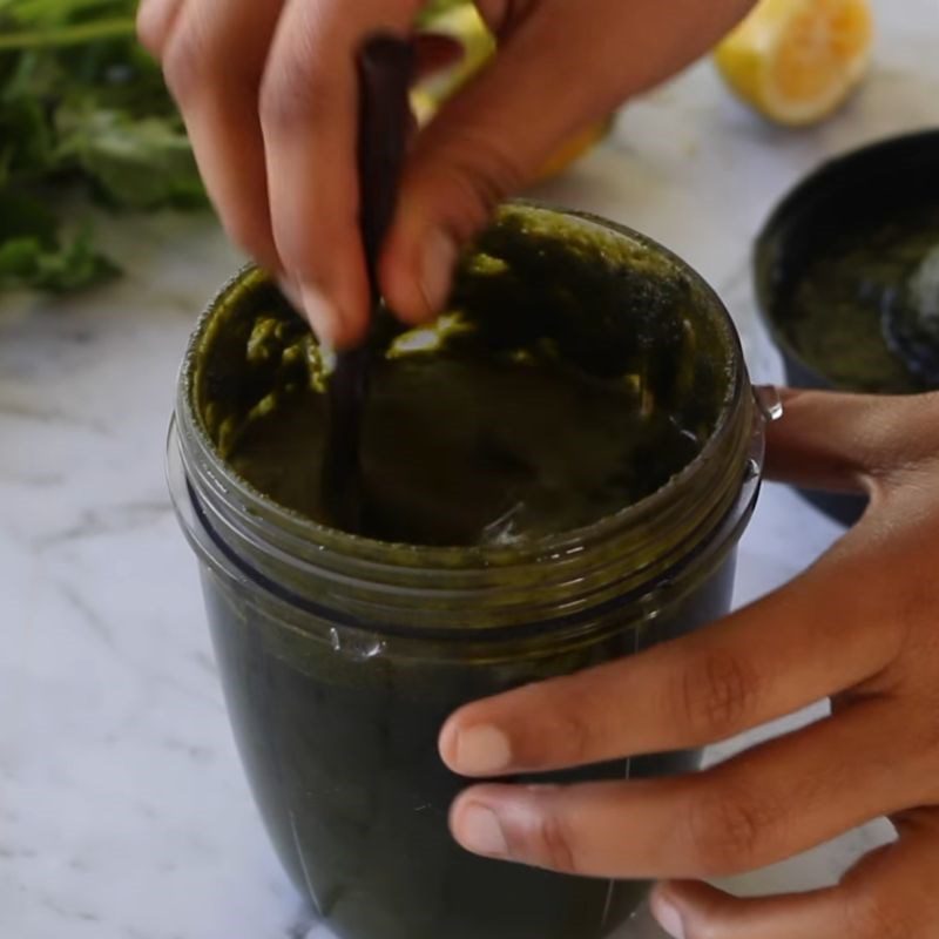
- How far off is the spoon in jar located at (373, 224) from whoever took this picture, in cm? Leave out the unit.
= 40.4
